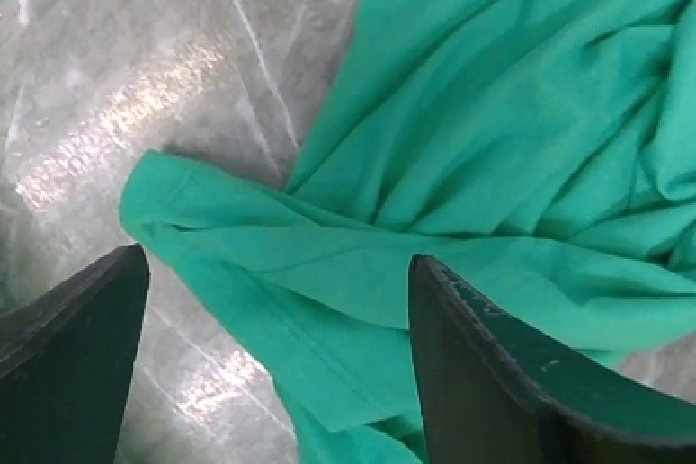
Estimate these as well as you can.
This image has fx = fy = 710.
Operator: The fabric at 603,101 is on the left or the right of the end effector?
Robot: The lateral correction needed for the fabric at 603,101 is to the right.
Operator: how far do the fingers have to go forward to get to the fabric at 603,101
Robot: In the gripper's forward direction, the gap from the tips to the fabric at 603,101 measures 92mm.
